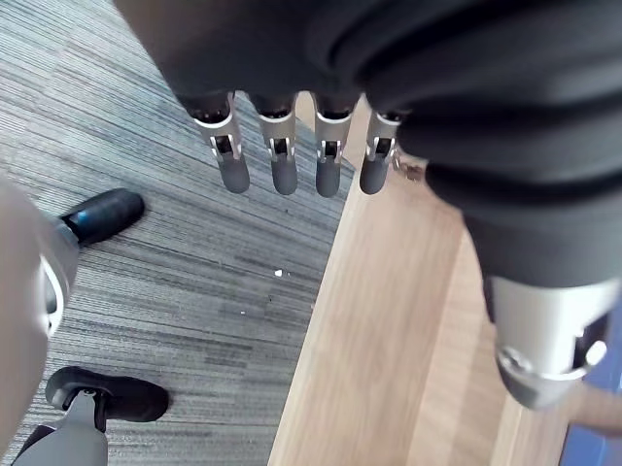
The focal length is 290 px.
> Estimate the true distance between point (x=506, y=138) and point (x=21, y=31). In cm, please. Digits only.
72
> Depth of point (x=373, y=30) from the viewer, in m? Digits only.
0.05
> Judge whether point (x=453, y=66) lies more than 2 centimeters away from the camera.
yes
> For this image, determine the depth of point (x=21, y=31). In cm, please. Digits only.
45
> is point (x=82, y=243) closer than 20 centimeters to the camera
no
